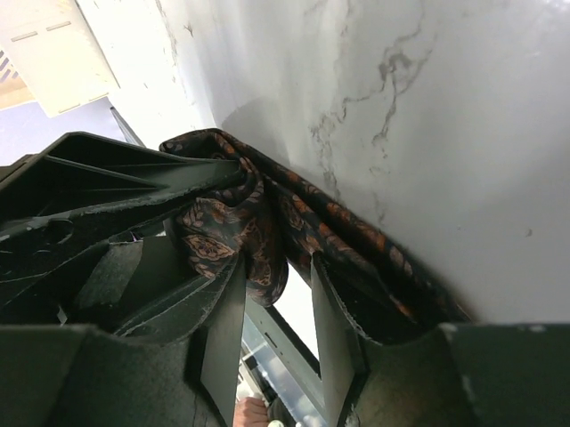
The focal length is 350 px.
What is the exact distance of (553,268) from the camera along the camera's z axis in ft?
0.207

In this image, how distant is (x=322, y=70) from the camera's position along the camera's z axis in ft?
0.293

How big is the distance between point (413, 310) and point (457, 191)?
46 mm

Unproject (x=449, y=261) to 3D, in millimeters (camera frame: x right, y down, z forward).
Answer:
(41, 12, 86)

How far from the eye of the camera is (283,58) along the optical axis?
101 millimetres

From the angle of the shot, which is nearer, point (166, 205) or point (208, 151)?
point (166, 205)

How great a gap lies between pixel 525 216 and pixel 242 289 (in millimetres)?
98

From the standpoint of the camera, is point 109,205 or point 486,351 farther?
point 109,205

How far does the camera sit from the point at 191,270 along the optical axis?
160 millimetres

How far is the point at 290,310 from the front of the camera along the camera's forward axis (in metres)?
0.266

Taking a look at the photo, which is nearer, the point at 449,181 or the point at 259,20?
the point at 449,181

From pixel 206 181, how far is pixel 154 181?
0.074ft

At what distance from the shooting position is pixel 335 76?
8.7cm

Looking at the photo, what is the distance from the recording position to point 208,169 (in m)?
0.152

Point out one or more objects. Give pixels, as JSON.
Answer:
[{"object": "tie", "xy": [223, 240]}]

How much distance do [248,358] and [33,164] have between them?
2.767 feet

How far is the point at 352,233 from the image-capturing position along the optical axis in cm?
11.6

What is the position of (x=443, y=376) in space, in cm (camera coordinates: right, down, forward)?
(1.7, 1.7, 3.6)
